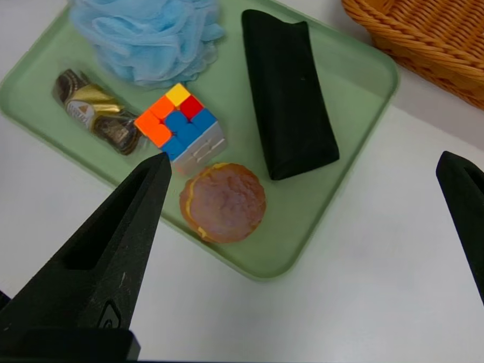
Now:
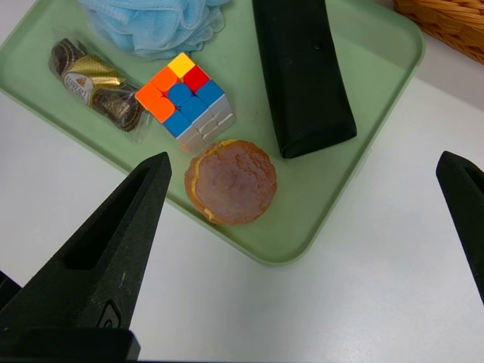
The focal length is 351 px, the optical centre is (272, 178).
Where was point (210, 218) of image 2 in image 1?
[203, 236]
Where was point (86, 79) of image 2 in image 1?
[88, 106]
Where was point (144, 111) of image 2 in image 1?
[141, 136]
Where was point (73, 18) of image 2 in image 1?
[76, 49]
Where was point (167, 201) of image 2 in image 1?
[162, 217]
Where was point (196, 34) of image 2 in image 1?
[192, 66]
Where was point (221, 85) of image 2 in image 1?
[214, 113]
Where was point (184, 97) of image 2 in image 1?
[180, 124]
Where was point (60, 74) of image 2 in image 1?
[63, 101]
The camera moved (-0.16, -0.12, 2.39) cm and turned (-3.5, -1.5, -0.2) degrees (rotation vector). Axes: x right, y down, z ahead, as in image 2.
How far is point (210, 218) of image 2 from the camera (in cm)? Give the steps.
Same point in image 1: (203, 236)
Lens distortion: small
Corrected for the turn = (203, 236) rotated by (3.5, 1.5, 0.2) degrees = (213, 214)
Disparity in y = 214 - 218 = -4 px, too small to triangulate
Depth ≈ 28.9 cm
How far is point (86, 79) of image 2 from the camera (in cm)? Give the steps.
Same point in image 1: (88, 106)
Lens distortion: small
Corrected for the turn = (88, 106) rotated by (3.5, 1.5, 0.2) degrees = (97, 84)
Disparity in x = 97 - 86 = 11 px
Pixels from centre = 97 - 272 = -175 px
Depth = (focal length × move right - pixels from centre × move ahead) / disparity = (351 × (-0.16) - (-175) × 2.39) / 11 = (-56.16 - (-418.25)) / 11 = 362.09 / 11 = 32.9 cm
